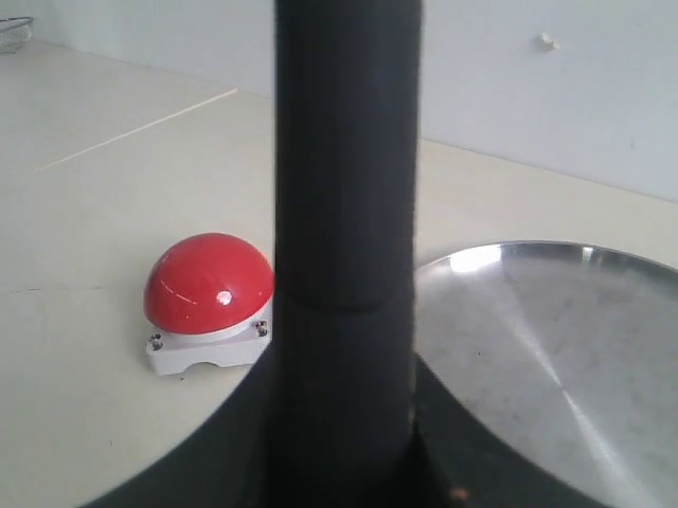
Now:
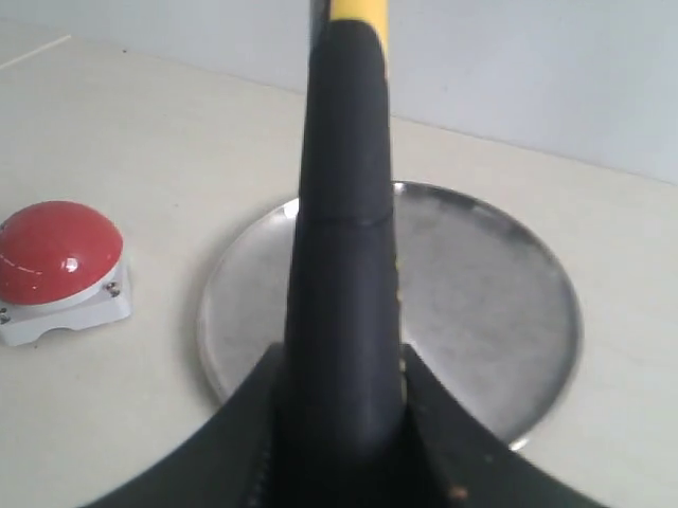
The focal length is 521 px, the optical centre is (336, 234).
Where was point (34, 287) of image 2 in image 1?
[188, 316]
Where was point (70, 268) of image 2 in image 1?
[223, 301]
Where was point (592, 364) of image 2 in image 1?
out of view
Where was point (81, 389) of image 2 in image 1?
hidden
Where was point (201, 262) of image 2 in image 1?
hidden
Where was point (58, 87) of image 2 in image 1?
[228, 131]
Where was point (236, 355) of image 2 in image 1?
hidden
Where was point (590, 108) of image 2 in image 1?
out of view
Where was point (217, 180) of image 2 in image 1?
hidden
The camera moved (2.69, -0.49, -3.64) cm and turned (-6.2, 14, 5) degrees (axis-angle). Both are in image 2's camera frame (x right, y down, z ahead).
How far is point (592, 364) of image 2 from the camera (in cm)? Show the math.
Match in image 1: out of view, so can't triangulate
Depth by eye: about 33.9 cm
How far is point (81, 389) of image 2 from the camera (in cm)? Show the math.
Match in image 1: hidden, so can't triangulate
Depth by eye: about 34.1 cm
